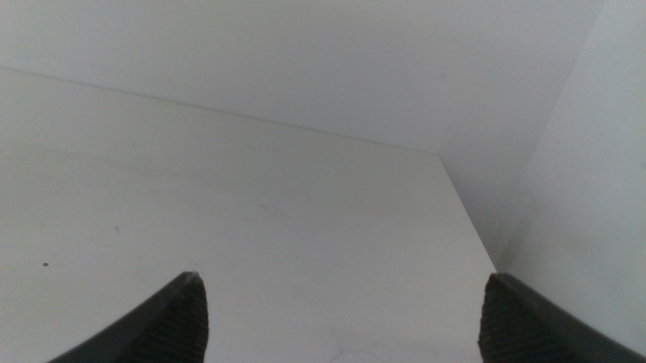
So is point (541, 327) further from the camera than 23 cm, would you say?

No

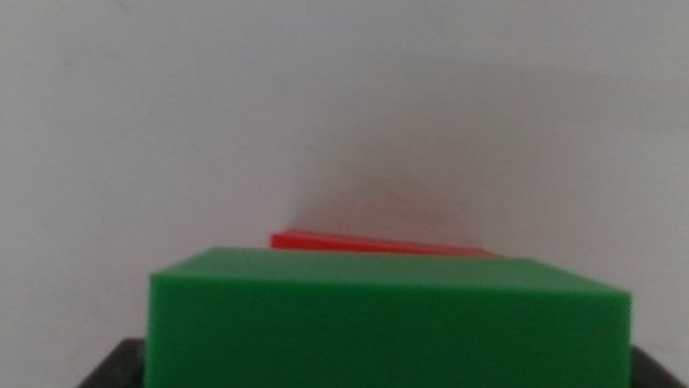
So is point (587, 303) further from the camera than 20 cm, would you say?

No

